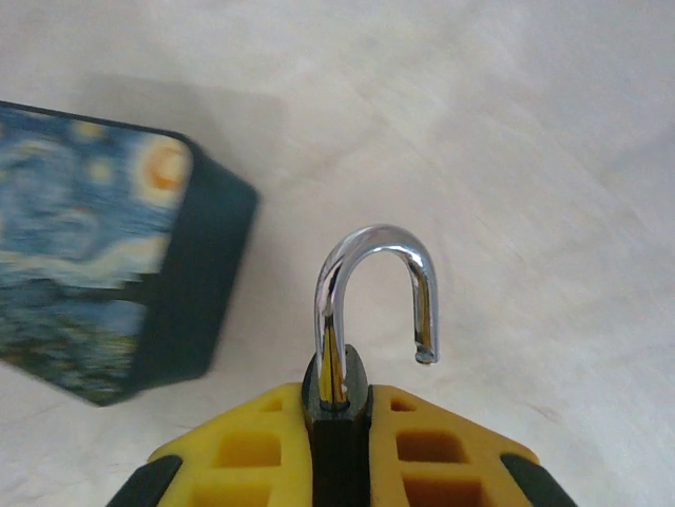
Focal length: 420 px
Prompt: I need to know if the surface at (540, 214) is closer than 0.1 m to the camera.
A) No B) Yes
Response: A

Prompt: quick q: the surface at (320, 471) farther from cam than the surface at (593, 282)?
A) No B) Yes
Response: A

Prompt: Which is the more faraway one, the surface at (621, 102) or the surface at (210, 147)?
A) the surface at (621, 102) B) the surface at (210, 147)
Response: B

